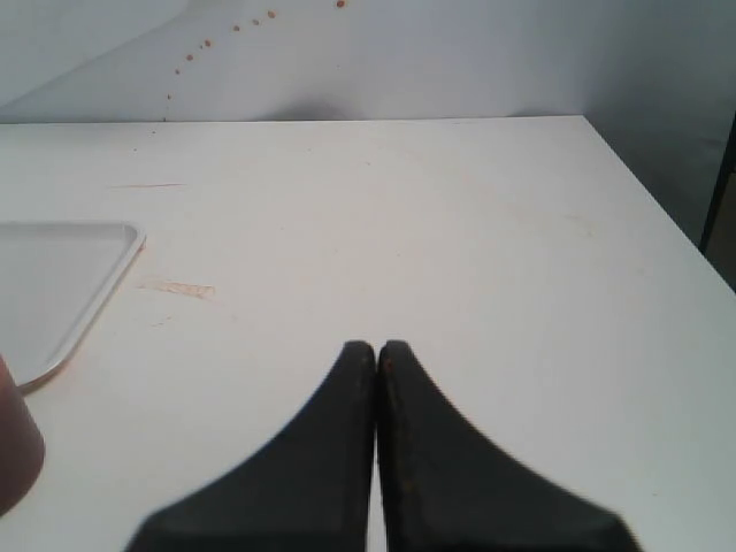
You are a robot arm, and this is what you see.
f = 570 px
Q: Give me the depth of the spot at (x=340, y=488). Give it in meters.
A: Roughly 0.063m.
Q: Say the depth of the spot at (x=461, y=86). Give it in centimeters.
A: Roughly 74.3cm.
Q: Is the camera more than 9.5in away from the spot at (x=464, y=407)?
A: Yep.
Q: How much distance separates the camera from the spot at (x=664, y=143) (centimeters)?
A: Roughly 78.1cm.
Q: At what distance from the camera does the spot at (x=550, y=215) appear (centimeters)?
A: Roughly 53.8cm.
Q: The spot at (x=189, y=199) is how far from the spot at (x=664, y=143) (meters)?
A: Roughly 0.628m.
